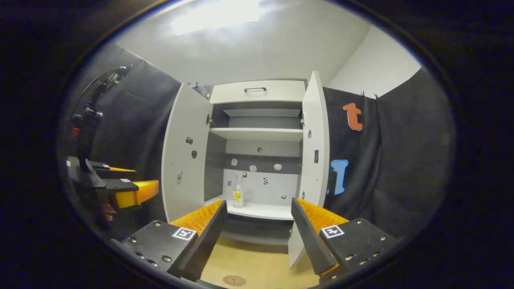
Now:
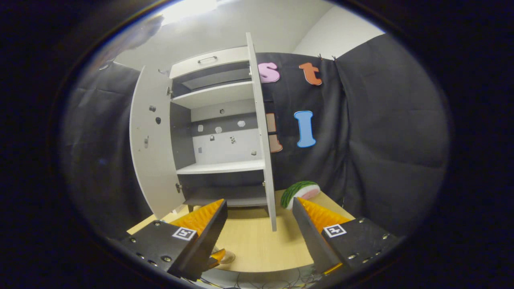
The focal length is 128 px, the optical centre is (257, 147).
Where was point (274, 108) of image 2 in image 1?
hidden
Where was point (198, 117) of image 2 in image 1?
[234, 150]
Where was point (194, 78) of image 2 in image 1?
[237, 108]
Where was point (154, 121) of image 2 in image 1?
[190, 154]
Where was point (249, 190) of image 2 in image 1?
[272, 232]
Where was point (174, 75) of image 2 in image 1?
[215, 100]
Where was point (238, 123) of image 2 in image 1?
[275, 166]
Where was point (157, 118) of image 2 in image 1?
[193, 151]
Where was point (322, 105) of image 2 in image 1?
[358, 154]
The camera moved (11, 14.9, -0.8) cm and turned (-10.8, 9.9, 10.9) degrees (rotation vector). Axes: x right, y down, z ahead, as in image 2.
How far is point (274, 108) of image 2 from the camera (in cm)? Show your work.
Same point in image 1: hidden, so can't triangulate
Depth ≈ 91.3 cm
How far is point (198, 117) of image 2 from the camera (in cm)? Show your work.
Same point in image 1: (234, 150)
Lens distortion: too large to triangulate
Depth ≈ 82.7 cm
